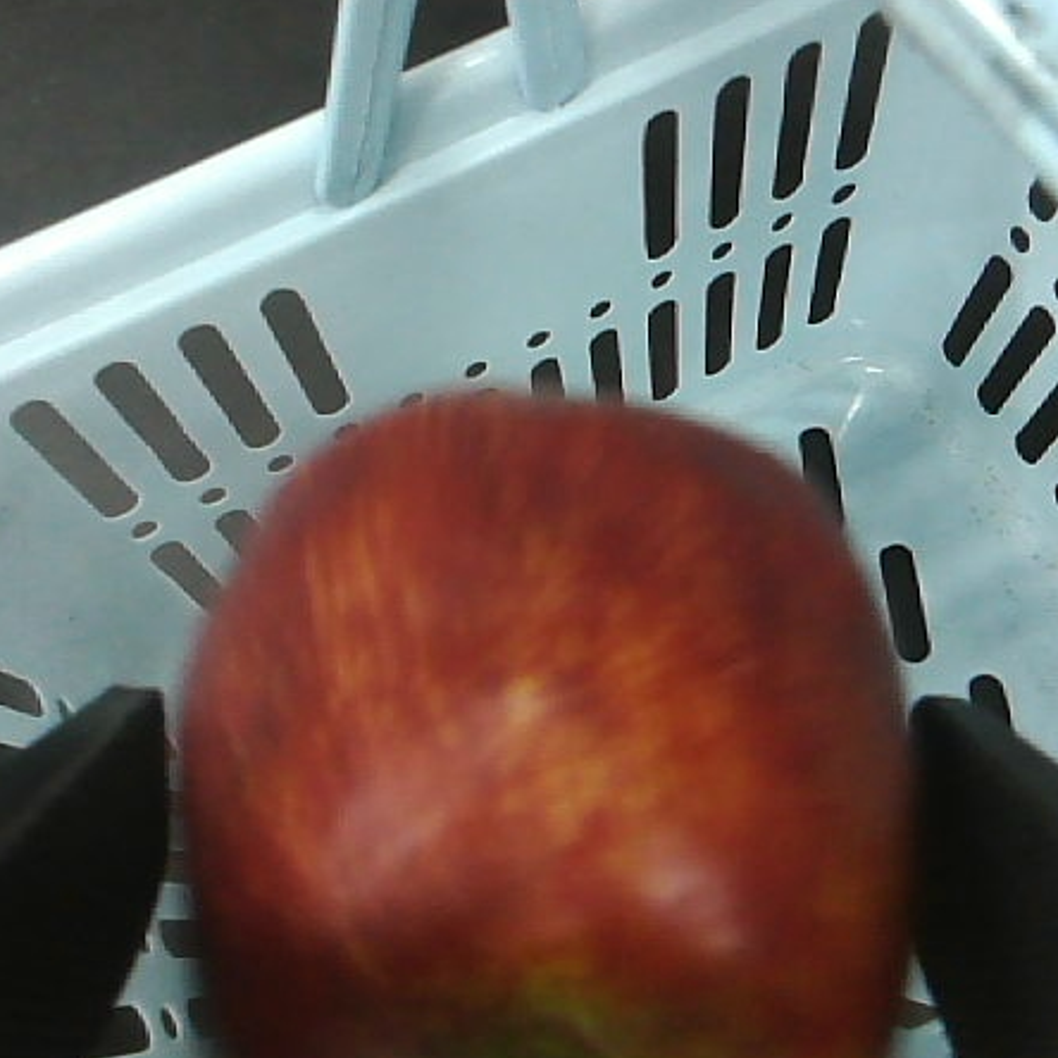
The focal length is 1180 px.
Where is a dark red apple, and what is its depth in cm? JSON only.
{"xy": [546, 758], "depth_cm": 9.3}
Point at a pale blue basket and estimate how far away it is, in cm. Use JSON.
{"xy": [22, 356], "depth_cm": 19.6}
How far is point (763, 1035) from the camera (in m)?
0.088
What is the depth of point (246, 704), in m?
0.102
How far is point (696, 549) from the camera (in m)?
0.100
